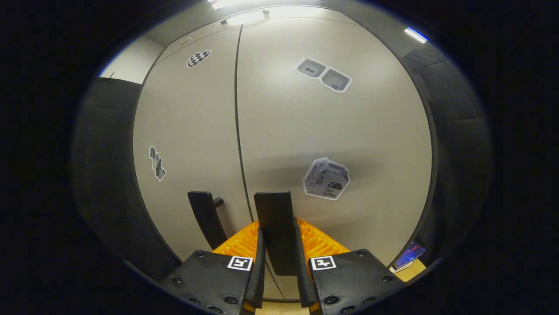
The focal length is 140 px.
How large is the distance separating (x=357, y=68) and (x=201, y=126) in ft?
0.733

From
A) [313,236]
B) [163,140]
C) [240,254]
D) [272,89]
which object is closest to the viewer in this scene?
[240,254]

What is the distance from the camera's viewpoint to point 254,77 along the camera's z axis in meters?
0.138

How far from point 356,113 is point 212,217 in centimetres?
20.2

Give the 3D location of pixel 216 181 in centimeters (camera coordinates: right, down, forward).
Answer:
(-7.8, 2.9, 15.7)

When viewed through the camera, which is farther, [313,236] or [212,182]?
[212,182]

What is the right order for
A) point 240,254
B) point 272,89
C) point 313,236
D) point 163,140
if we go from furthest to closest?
point 163,140
point 272,89
point 313,236
point 240,254

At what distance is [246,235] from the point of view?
100mm

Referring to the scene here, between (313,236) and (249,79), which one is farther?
(249,79)

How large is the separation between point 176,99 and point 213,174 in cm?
14.8

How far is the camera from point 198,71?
14.2cm

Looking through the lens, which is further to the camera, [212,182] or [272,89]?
[212,182]

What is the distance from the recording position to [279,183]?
14.9 centimetres

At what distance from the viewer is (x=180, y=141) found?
0.154m

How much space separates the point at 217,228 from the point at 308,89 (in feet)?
0.656

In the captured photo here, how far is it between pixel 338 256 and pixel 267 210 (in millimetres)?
71

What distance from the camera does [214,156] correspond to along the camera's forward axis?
0.503 feet

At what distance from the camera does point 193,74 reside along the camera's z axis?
14.3 centimetres

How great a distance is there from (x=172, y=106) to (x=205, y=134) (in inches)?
3.62

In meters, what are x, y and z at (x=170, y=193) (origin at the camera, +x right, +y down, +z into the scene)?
(-0.174, 0.059, 0.166)

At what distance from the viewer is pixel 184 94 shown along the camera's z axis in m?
0.147

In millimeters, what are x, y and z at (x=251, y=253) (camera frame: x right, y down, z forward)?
(-20, 70, 72)

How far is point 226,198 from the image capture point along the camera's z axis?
0.159 meters
